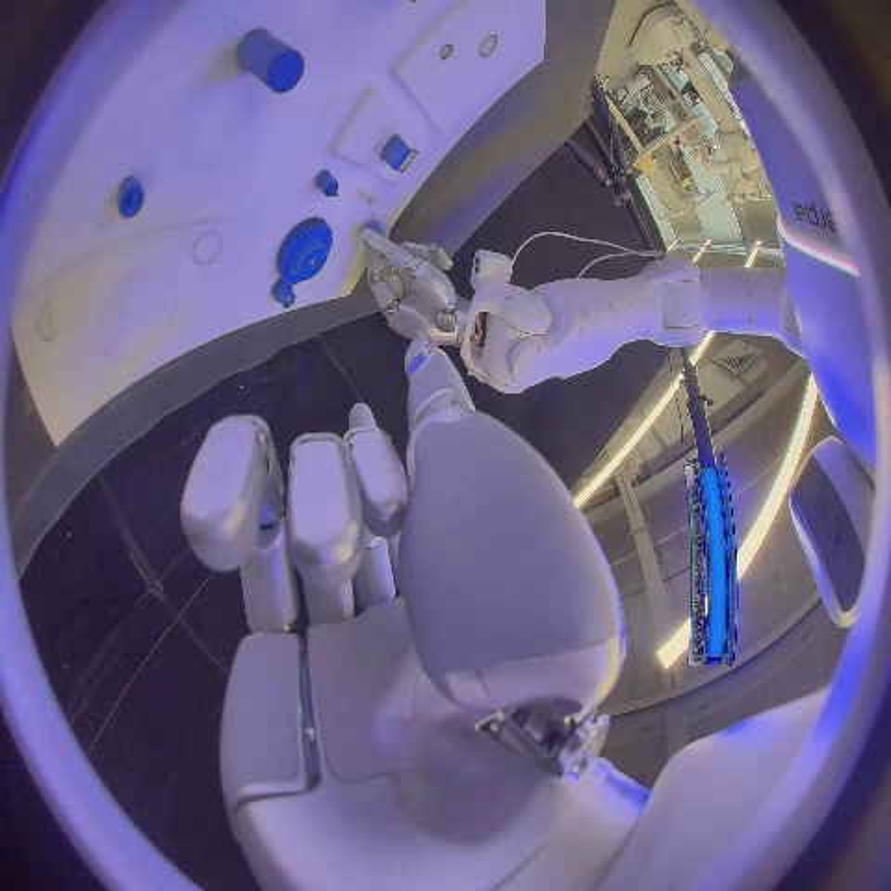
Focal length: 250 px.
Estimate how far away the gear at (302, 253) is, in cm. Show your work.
True span ≈ 5.7 cm
Edges: (288, 283), (320, 219)
Span in pixels = sqrt((320 - 288)^2 + (283 - 219)^2) = 72 px
Depth = focal length * true span / span in pixels = 250 * 5.7 / 72 = 19.8 cm
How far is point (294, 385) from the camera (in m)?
0.802
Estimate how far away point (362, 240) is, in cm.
27.2
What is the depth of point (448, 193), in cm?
33.8
